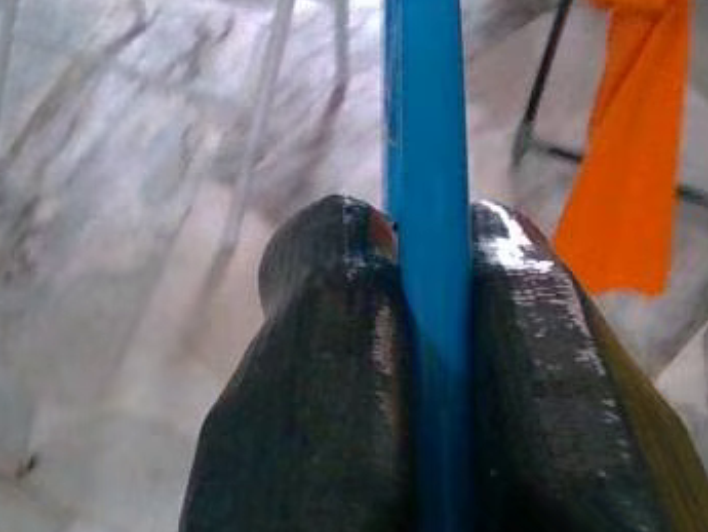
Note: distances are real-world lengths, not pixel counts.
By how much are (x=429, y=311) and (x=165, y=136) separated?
1.249 metres

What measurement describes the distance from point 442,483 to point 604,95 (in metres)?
0.649

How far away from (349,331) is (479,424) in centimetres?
1.3

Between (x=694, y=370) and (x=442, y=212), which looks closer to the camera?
(x=442, y=212)

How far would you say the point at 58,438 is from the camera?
36.29 inches

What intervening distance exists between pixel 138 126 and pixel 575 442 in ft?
4.224

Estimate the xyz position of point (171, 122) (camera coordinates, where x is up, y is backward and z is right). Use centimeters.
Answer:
(22.5, -129.3, -28.7)

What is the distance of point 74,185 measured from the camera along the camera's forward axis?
1.181 metres

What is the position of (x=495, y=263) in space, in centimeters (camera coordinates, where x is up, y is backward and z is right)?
(0.0, -7.7, 1.3)

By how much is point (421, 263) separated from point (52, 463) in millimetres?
917

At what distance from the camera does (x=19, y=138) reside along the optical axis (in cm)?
123.8

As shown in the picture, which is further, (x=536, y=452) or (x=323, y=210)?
(x=323, y=210)

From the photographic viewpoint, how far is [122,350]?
1.005m

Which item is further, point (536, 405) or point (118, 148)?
point (118, 148)

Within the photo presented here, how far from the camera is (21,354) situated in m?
0.987

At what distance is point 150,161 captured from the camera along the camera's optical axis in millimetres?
1231

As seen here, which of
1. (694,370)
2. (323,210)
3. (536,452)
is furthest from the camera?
(694,370)

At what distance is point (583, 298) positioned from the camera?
75 mm

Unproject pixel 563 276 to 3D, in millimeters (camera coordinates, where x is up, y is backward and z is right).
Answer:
(-1, -76, 19)

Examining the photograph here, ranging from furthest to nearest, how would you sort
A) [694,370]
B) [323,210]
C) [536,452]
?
[694,370]
[323,210]
[536,452]

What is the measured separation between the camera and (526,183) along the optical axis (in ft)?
4.167

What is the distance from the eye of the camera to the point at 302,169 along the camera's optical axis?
124.8 centimetres

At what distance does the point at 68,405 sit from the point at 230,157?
0.460 meters
